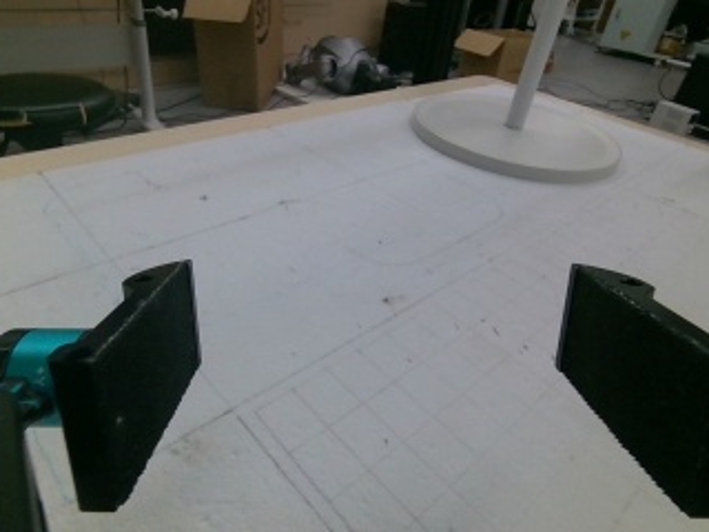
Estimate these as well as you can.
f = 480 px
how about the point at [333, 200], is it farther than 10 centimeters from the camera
Yes.
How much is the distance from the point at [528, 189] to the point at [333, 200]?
About 17.3 centimeters.
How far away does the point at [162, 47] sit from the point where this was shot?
About 235.5 centimeters.
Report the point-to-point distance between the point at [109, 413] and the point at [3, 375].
About 2.1 centimeters.
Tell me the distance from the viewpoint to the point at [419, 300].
About 27.0 centimeters.
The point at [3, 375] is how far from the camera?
About 7.3 centimeters.
